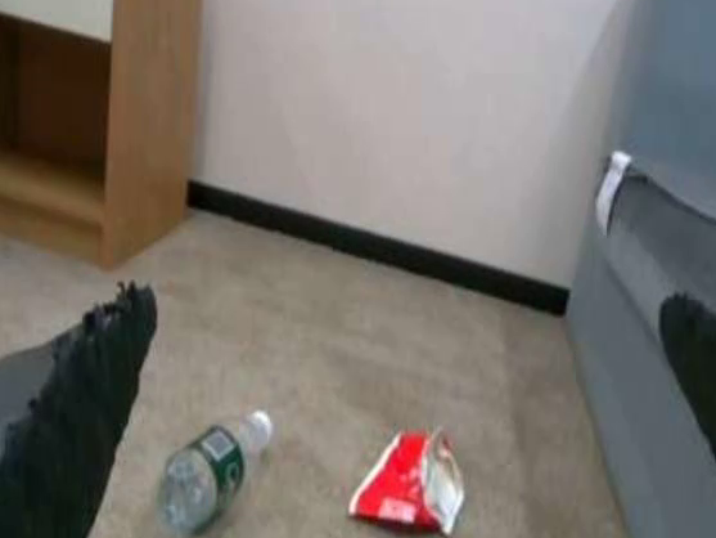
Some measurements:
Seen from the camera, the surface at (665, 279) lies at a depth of 69.7 cm.
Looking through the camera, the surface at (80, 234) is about 104.1 cm away.
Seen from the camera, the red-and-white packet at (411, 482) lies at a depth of 69.4 cm.
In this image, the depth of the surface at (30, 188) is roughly 105.7 cm.
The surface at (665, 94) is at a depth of 109.2 cm.
